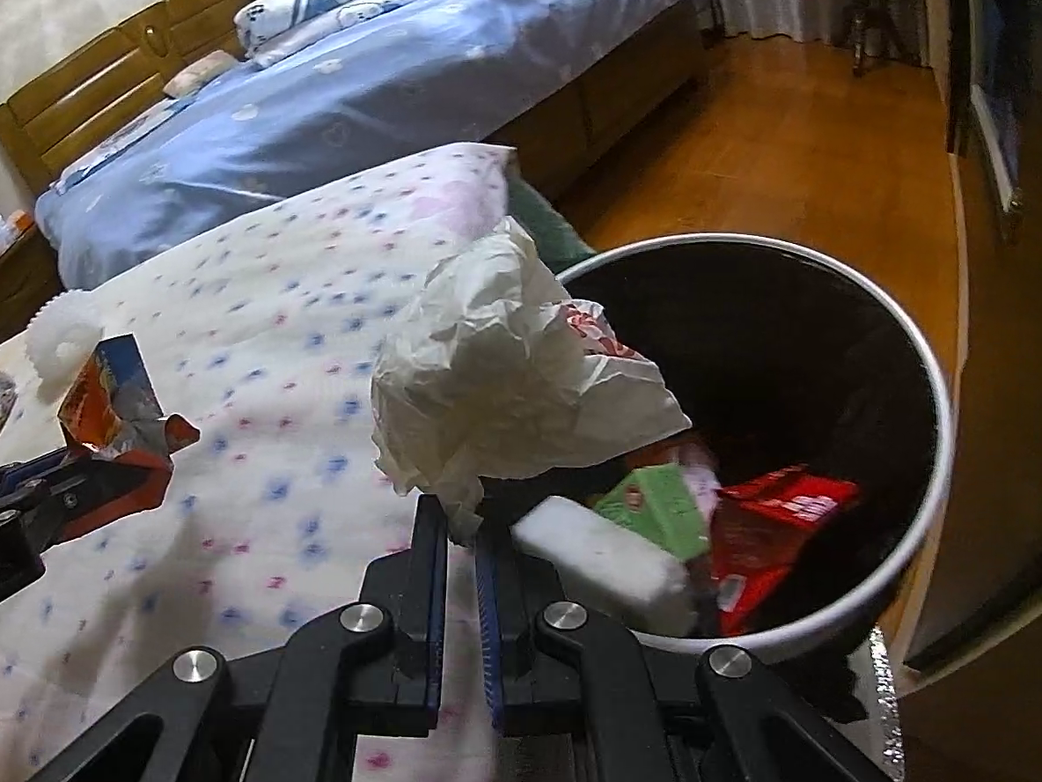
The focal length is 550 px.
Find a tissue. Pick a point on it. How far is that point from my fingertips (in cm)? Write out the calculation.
Where the fingertips would meet: pixel (456, 524), depth ≈ 12.9 cm
Tissue: pixel (497, 376), depth ≈ 10.0 cm
Ahead = object depth − fingertip depth = 10.0 − 12.9 = -2.9 cm
Right of the fingertips ≈ 0.7 cm
Down from the fingertips ≈ -3.6 cm
Total distance = √(ahead² + right² + down²) = √((-2.9)² + 0.7² + (-3.6)²) = 4.7 cm
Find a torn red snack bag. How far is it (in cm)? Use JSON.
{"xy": [766, 515], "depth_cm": 17.9}
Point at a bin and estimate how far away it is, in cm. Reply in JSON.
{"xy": [786, 357], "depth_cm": 24.7}
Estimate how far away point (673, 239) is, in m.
0.254
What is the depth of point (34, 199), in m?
1.790
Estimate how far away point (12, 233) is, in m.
1.666
